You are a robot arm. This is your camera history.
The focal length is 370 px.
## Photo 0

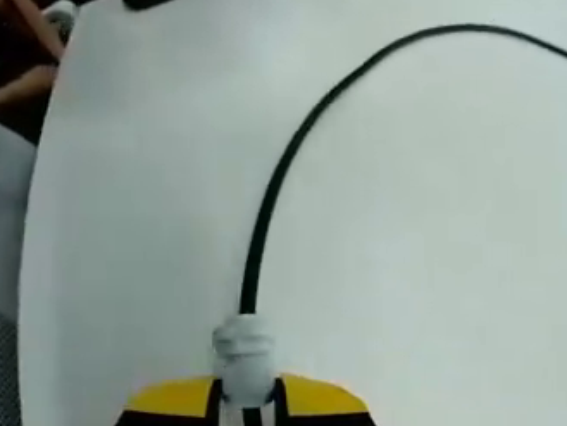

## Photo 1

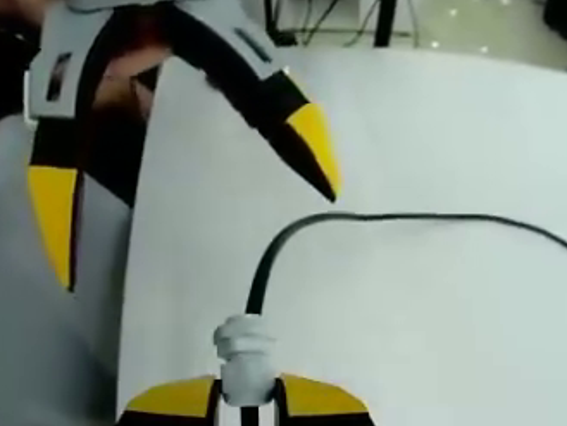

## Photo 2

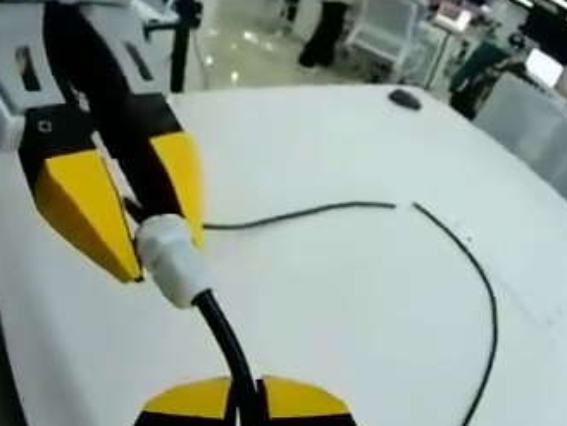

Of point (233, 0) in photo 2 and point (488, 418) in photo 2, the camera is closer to point (488, 418) in photo 2.
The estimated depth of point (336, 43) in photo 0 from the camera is 26.7 centimetres.
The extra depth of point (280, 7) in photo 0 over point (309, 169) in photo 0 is 10.2 centimetres.
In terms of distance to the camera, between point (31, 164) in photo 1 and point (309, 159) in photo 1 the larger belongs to point (309, 159) in photo 1.
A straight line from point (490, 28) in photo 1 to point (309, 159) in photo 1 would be 292.8 centimetres long.
